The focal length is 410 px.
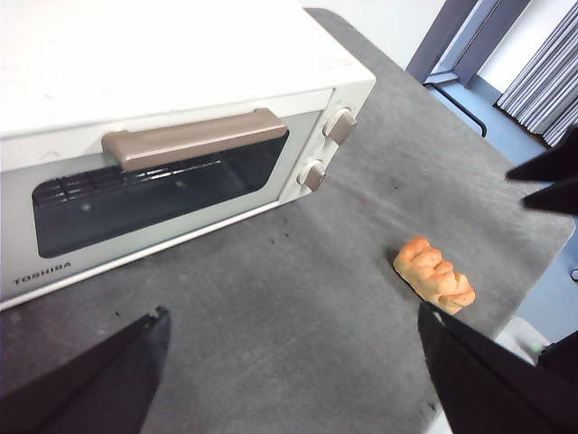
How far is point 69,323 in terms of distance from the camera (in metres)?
0.359

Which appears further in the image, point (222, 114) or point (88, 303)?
point (88, 303)

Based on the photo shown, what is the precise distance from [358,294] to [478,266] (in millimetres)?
236

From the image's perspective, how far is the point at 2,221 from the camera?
259mm

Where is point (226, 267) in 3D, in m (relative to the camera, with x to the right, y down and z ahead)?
(-0.077, 0.055, 0.456)

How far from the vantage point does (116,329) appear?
1.213 ft

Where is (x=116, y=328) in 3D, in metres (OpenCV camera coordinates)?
(-0.161, 0.100, 0.370)

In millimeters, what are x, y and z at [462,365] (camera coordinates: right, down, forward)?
(37, 33, 93)

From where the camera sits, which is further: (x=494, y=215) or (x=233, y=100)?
(x=494, y=215)

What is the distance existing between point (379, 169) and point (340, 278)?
262mm

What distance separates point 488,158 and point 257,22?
65.6 cm

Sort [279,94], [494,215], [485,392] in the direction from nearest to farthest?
[485,392], [279,94], [494,215]

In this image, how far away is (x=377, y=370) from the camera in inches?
17.46

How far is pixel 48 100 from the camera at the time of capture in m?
0.235

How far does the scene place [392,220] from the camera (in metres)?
0.624

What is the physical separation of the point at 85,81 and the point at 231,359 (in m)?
0.267

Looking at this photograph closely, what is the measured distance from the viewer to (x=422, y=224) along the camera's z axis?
25.36 inches

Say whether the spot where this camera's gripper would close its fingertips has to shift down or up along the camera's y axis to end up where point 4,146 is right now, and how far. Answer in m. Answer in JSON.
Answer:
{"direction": "up", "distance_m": 0.068}

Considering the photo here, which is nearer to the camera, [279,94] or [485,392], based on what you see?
[485,392]

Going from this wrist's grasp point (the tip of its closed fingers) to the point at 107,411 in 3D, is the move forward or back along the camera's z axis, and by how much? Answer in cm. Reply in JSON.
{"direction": "back", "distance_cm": 3.5}

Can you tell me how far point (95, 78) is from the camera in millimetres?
261

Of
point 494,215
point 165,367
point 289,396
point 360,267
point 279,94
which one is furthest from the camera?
point 494,215

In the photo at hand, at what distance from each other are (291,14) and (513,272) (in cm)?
50.4

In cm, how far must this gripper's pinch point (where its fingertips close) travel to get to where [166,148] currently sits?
17.8

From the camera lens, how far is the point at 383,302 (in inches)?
20.09

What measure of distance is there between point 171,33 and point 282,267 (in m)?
0.272

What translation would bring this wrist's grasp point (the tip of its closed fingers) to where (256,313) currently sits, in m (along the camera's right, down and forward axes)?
(-0.043, 0.071, 0.309)
